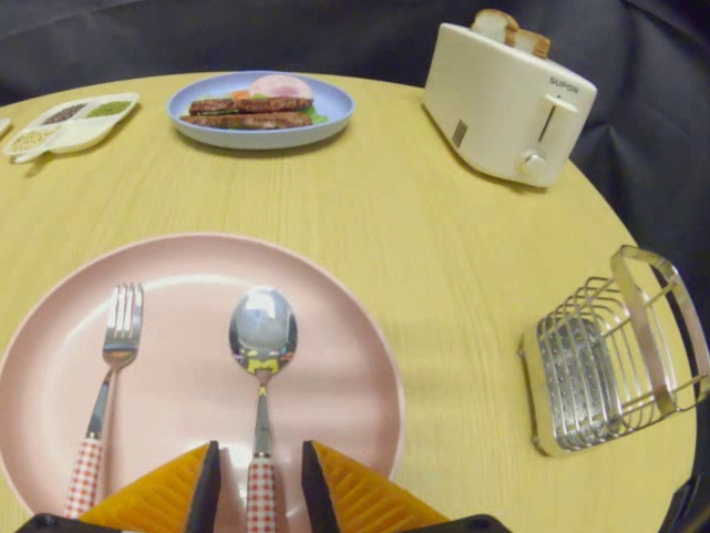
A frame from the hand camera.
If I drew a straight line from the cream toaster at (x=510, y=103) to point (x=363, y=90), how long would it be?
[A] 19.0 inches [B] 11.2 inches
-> [B]
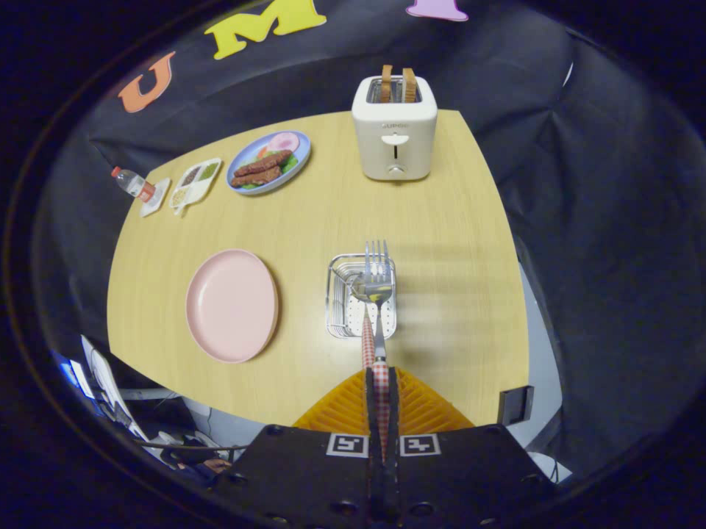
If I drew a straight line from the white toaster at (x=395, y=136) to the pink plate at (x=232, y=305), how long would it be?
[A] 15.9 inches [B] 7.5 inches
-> [A]
